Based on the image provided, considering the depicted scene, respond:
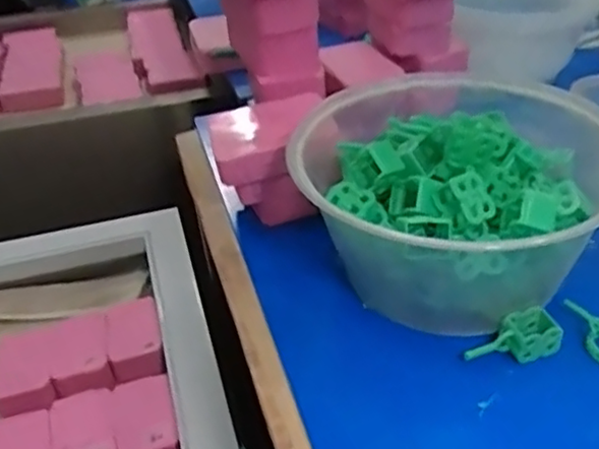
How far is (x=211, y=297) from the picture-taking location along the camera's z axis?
1.873ft

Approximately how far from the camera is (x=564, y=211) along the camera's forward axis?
297 millimetres

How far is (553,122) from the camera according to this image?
1.249 ft

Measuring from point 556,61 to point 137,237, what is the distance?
414mm

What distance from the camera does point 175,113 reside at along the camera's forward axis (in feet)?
2.567

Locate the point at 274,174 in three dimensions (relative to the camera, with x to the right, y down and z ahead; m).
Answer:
(-0.014, -0.028, 0.387)

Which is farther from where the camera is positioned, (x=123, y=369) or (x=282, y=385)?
(x=123, y=369)

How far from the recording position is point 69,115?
2.621 feet

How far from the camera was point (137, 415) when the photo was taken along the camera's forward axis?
0.520 metres

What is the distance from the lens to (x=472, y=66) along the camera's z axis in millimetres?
546

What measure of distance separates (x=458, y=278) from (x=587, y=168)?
110 mm

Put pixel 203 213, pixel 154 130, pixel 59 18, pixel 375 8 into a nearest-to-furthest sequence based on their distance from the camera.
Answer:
1. pixel 203 213
2. pixel 375 8
3. pixel 154 130
4. pixel 59 18

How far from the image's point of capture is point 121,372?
1.840 ft

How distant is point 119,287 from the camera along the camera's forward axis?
0.664m

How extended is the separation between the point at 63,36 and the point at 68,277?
1.669 ft

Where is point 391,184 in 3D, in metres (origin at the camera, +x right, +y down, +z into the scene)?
(0.044, -0.019, 0.324)

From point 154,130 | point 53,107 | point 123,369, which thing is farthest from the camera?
point 53,107

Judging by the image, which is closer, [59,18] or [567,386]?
[567,386]

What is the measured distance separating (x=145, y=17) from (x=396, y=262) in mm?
863

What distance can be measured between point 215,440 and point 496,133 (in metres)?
0.422

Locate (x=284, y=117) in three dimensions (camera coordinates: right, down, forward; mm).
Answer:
(-10, -68, 434)

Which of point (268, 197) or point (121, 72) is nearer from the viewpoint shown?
point (268, 197)

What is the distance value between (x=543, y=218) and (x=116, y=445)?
0.356m
